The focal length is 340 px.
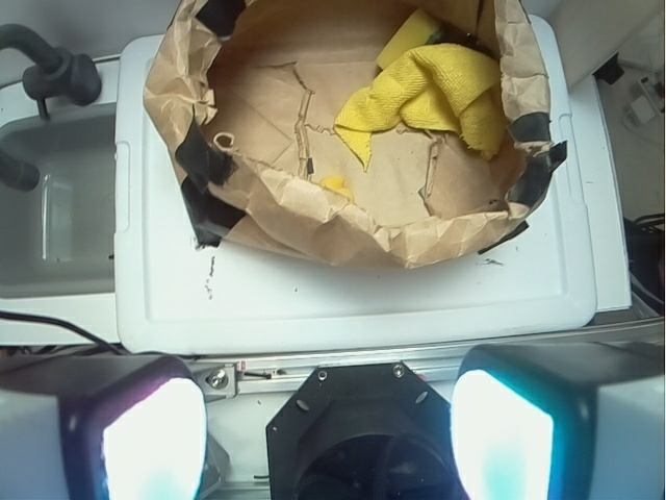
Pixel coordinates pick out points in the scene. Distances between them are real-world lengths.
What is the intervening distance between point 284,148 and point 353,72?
0.100 m

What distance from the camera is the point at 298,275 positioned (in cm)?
30.5

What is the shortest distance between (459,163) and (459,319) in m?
0.136

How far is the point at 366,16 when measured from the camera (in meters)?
0.305

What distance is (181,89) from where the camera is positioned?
209 millimetres

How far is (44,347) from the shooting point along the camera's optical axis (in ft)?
1.055

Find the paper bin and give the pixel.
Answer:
(343, 224)

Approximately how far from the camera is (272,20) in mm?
296

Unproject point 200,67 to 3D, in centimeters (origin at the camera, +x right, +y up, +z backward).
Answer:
(-7.6, 12.3, -21.9)

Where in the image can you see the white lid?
(354,303)

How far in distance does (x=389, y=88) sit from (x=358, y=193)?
0.094 m

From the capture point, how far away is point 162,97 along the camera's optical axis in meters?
0.209

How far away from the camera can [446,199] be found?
0.947 feet

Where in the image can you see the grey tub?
[58, 208]

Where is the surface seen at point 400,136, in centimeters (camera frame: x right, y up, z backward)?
(7.5, 10.5, -30.5)

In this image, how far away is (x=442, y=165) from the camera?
293 mm

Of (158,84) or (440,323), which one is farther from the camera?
(440,323)

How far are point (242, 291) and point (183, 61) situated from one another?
0.182 metres

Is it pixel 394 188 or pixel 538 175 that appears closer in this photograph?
pixel 538 175
